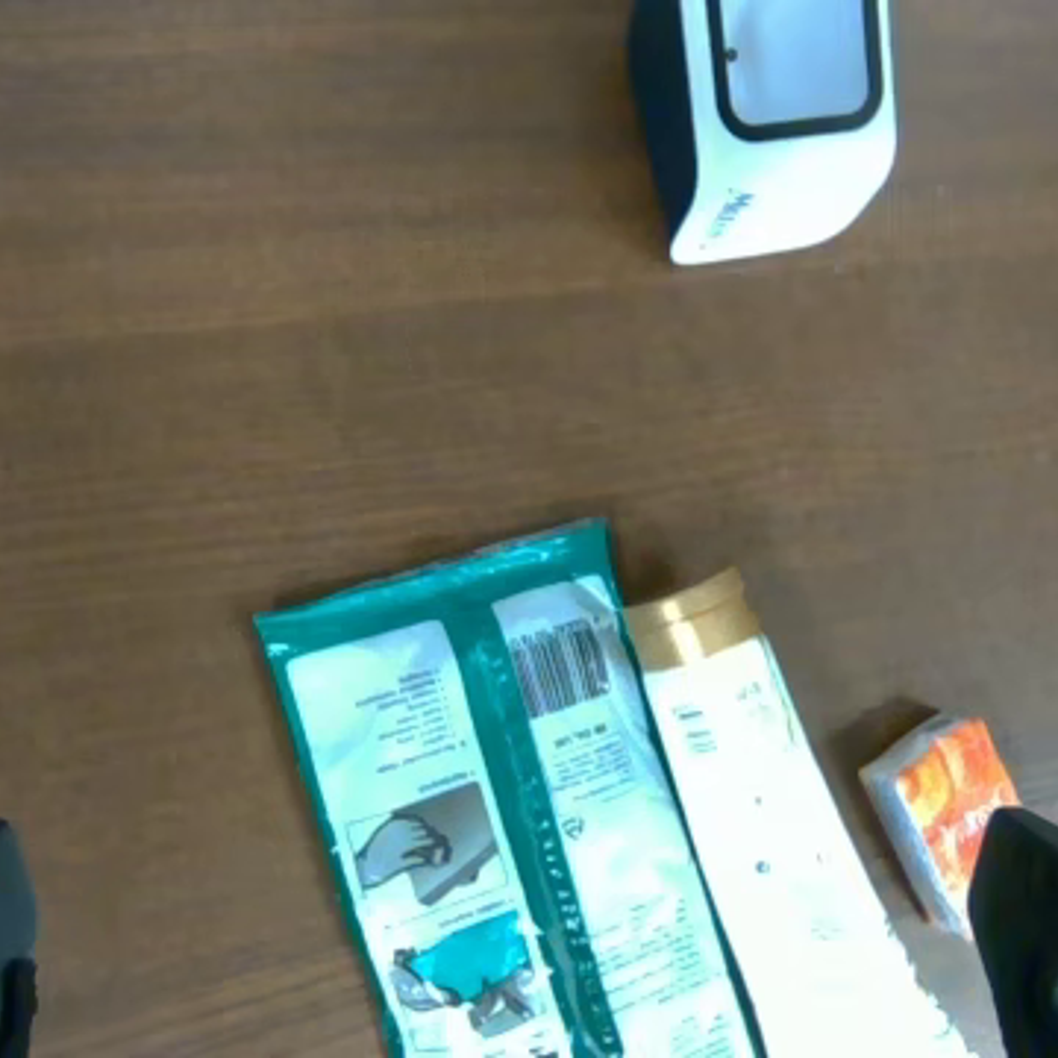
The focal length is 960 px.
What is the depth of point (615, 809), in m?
0.367
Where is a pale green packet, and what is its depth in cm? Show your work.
Pixel: (536, 930)
Opposite edges: (339, 881), (667, 787)
Apparent size = sqrt((667 - 339)**2 + (881 - 787)**2) = 341 px
Actual size ~ 12.9 cm
Distance = focal length * actual size / apparent size = 960 * 12.9 / 341 = 36.3 cm
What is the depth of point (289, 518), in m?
0.373
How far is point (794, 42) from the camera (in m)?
0.369
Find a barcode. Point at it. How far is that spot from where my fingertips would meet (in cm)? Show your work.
Where the fingertips would meet: pixel (500, 868), depth ~ 9.5 cm
Barcode: pixel (559, 665), depth ~ 37.2 cm
Forward = object depth - fingertip depth = 37.2 - 9.5 = 27.7 cm
Right of the fingertips ~ 2.0 cm
Down from the fingertips ~ 1.9 cm
Distance = sqrt(forward**2 + right**2 + down**2) = sqrt(27.7**2 + 2.0**2 + 1.9**2) = 27.8 cm
